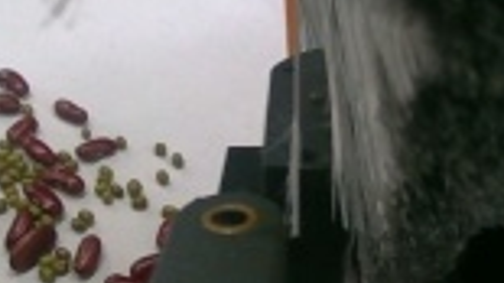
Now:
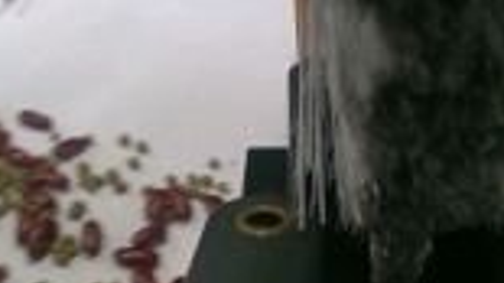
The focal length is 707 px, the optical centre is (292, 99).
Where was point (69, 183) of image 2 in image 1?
[84, 189]
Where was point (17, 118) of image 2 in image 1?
[52, 107]
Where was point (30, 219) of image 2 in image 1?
[28, 223]
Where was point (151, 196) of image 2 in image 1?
[167, 219]
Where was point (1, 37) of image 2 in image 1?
[65, 17]
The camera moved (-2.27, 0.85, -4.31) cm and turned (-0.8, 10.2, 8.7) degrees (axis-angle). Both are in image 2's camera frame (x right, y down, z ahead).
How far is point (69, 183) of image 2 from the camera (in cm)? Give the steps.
Same point in image 1: (84, 189)
Lens distortion: small
Corrected for the turn = (84, 189) rotated by (0.8, -10.2, -8.7) degrees = (-44, 227)
Parallax in x = -44 - 69 = -113 px
Pixels from centre = -44 - 292 = -336 px
Depth = (focal length * move right - pixels from centre * move ahead) / parallax = (707 * (-2.27) - (-336) * (-4.31)) / (-113) = (-1604.89 - 1448.16) / (-113) = -3053.05 / (-113) = 27.0 cm
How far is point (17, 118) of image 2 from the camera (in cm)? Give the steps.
Same point in image 1: (52, 107)
Lens distortion: small
Corrected for the turn = (52, 107) rotated by (0.8, -10.2, -8.7) degrees = (-95, 147)
Parallax in x = -95 - 17 = -112 px
Pixels from centre = -95 - 292 = -387 px
Depth = (focal length * move right - pixels from centre * move ahead) / parallax = (707 * (-2.27) - (-387) * (-4.31)) / (-112) = (-1604.89 - 1667.97) / (-112) = -3272.86 / (-112) = 29.2 cm
